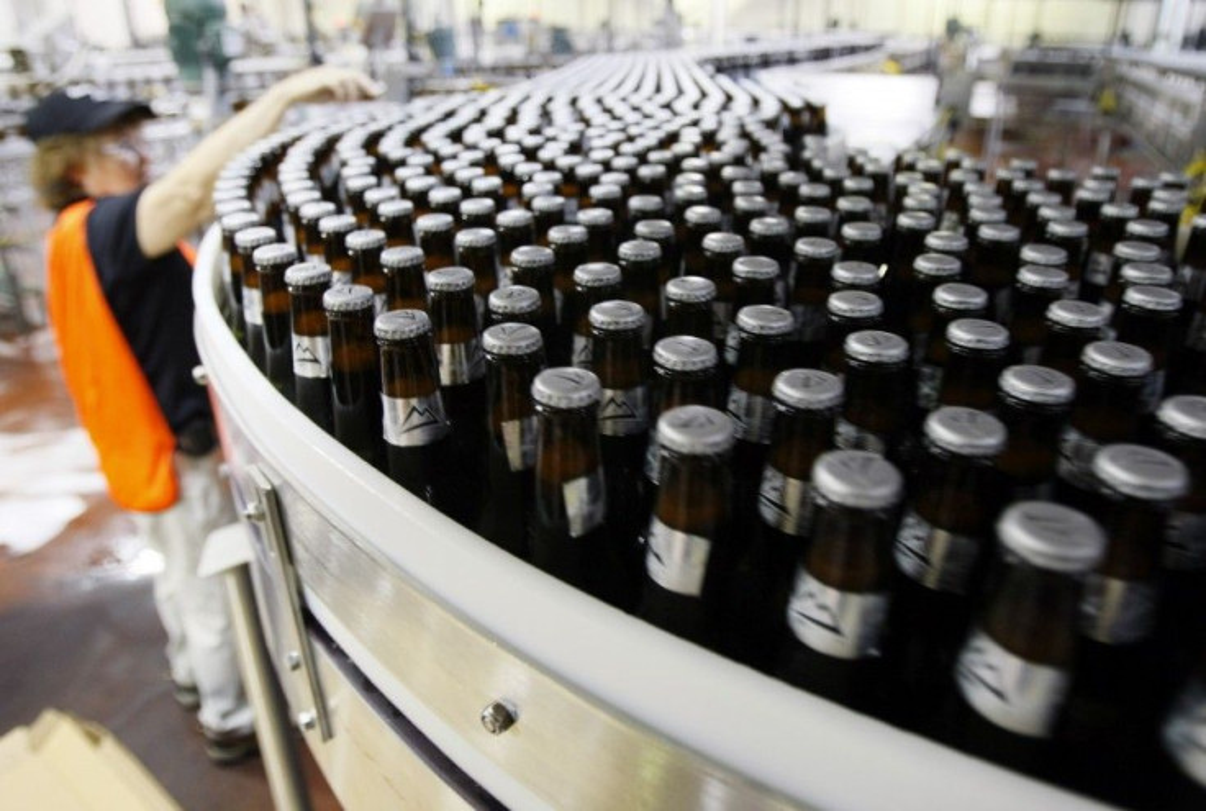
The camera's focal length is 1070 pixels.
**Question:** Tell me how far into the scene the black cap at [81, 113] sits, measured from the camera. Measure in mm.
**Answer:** roughly 2165 millimetres

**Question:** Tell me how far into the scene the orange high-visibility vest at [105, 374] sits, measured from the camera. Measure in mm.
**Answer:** roughly 2002 millimetres

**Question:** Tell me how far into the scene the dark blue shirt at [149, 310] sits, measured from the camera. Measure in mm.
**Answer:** roughly 2005 millimetres

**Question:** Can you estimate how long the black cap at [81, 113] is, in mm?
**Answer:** roughly 255 millimetres

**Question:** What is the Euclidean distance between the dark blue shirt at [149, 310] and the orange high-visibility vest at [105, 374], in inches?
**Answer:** roughly 5.7 inches

